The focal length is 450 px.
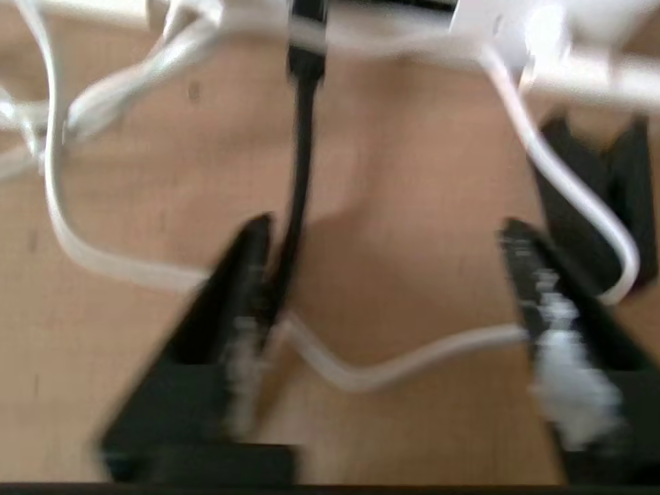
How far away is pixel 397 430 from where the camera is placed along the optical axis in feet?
0.436

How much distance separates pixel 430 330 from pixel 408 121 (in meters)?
0.078

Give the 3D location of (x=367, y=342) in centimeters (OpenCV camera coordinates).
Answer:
(1.2, 3.0, 14.1)

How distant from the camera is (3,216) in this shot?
15.2 centimetres

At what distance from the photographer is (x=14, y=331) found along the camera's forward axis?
138mm

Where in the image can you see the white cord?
[391,364]

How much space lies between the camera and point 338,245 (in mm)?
151

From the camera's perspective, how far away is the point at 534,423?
134mm

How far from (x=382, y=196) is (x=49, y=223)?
0.368 ft

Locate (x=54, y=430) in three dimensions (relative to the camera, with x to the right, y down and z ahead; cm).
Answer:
(-7.8, 5.2, 12.8)

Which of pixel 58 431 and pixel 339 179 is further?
pixel 339 179

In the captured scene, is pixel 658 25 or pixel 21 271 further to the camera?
pixel 658 25

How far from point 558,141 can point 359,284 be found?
3.32 inches

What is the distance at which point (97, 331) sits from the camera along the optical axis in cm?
13.8

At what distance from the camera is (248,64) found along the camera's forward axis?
17.3 cm

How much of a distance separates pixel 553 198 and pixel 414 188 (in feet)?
0.155

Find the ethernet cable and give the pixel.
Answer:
[299, 164]

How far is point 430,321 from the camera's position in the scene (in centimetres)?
14.3
